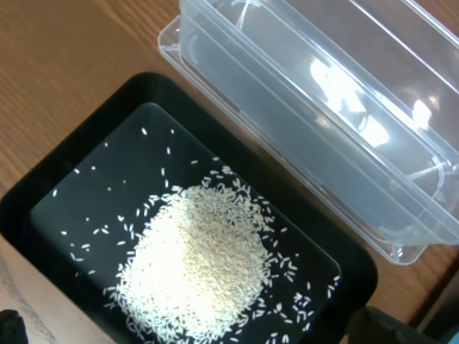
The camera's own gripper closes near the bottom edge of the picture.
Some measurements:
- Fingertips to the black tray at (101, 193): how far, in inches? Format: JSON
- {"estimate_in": 10.3}
